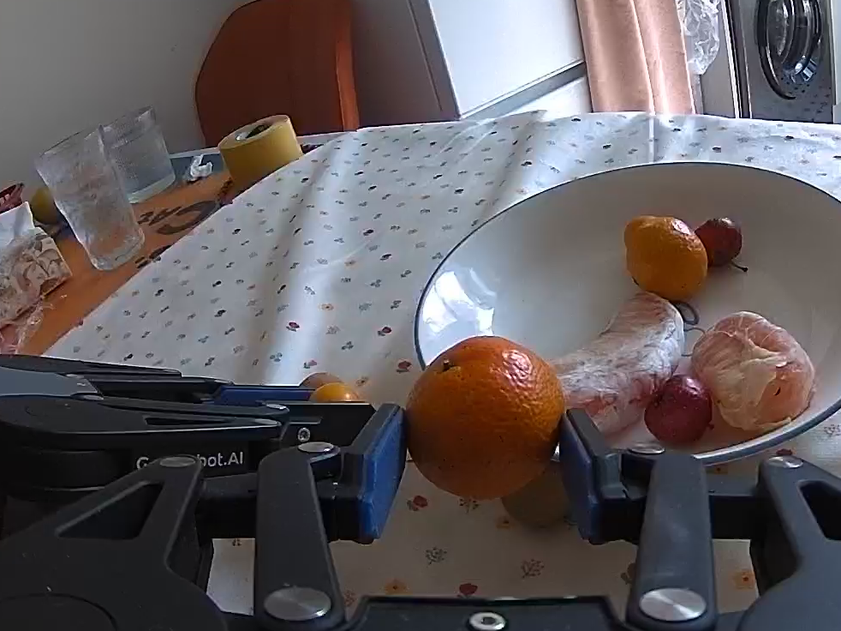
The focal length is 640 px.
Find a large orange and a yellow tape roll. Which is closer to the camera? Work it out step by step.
Large orange: at (484, 413), depth ≈ 12.3 cm
Yellow tape roll: at (255, 150), depth ≈ 58.8 cm
Compare the depths: 12.3 < 58.8
Answer: large orange
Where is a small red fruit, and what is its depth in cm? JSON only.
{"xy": [679, 413], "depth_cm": 21.1}
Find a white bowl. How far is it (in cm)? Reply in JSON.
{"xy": [541, 278], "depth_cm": 32.3}
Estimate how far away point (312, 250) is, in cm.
41.9
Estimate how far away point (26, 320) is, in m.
0.47
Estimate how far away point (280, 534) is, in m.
0.07
